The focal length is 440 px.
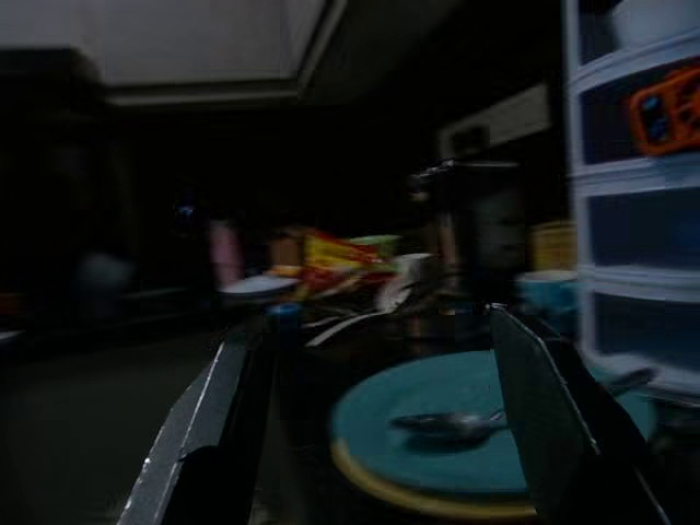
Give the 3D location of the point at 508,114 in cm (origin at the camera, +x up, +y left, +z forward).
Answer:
(27.6, -31.9, 88.2)

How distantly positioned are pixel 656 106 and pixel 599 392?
0.408 meters

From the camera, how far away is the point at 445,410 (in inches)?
13.57

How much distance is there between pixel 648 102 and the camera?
0.383 metres

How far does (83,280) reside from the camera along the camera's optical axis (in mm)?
1035

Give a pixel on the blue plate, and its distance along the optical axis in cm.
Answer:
(438, 468), 26.0 cm

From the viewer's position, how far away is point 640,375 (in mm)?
316

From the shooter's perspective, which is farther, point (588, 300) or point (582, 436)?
point (588, 300)

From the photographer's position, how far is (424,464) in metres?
0.266

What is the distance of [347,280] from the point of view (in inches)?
39.84

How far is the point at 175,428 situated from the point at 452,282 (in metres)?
0.688

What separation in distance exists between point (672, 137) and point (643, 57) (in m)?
0.081

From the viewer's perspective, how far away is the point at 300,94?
4.180 feet

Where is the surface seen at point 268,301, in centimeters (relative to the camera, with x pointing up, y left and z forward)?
(-12.6, 20.5, 112.4)

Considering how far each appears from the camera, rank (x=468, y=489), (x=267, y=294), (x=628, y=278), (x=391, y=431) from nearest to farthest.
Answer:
1. (x=468, y=489)
2. (x=391, y=431)
3. (x=628, y=278)
4. (x=267, y=294)

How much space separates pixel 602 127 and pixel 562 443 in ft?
1.529

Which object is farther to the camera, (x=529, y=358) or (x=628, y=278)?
(x=628, y=278)

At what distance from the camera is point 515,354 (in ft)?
0.304
